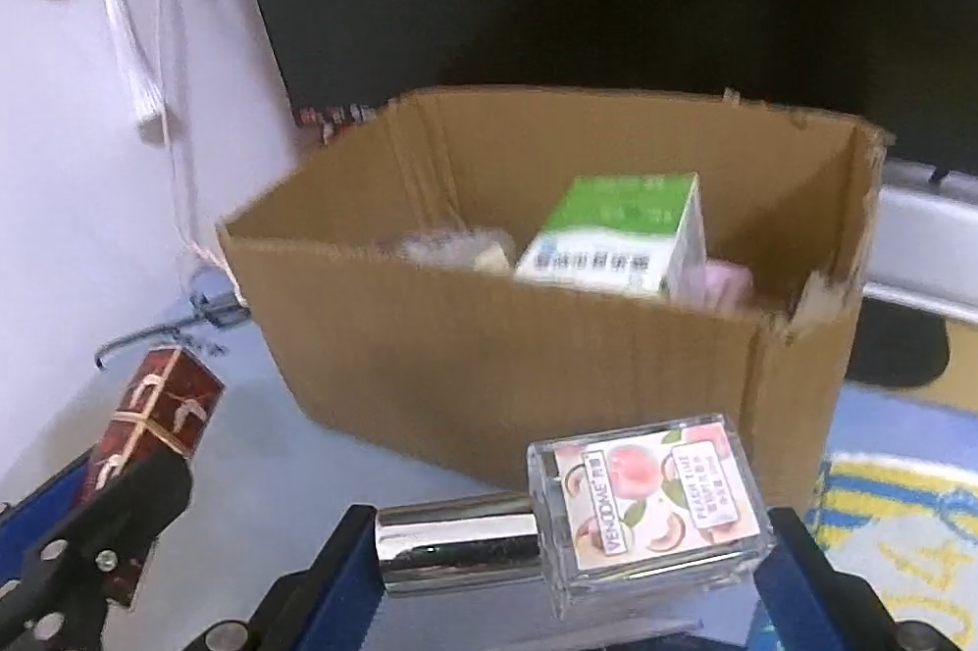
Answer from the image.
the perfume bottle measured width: 4.2 centimeters.
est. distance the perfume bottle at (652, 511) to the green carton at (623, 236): 10.0 centimeters.
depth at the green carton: 18.3 centimeters.
